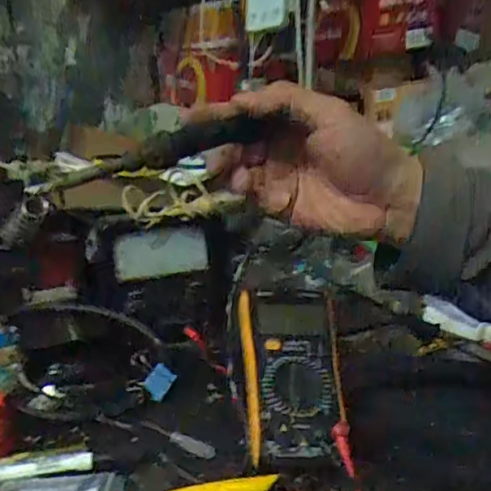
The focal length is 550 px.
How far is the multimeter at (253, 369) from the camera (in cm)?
48.3
